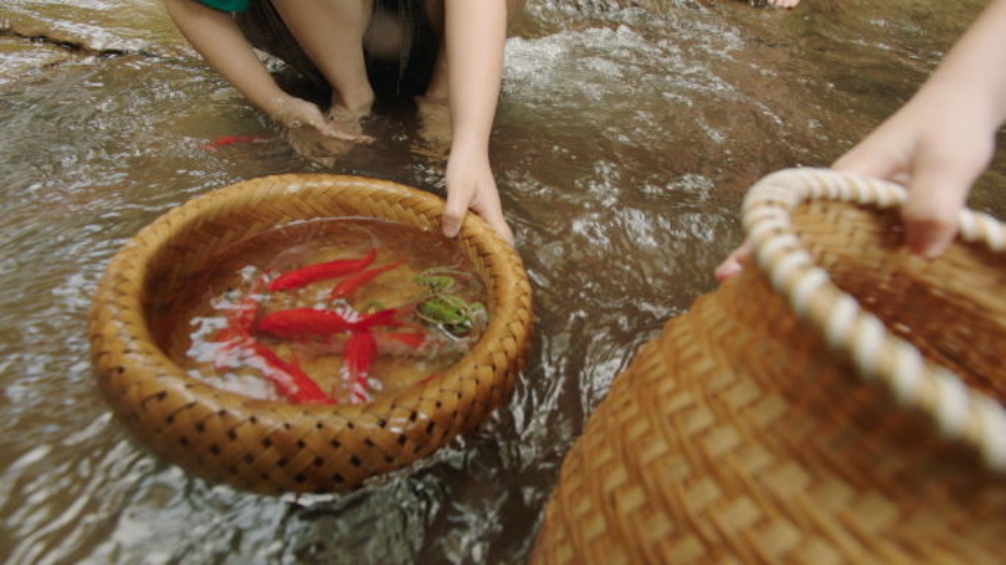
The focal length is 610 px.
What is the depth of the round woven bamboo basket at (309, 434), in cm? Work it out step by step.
Edge pixels: (89, 334), (533, 334)
Physical span ≈ 30.0 cm
Apparent span = 533 − 89 = 444 px
Depth = focal length × physical span ÷ apparent span = 610 × 30.0 ÷ 444 = 41.2 cm
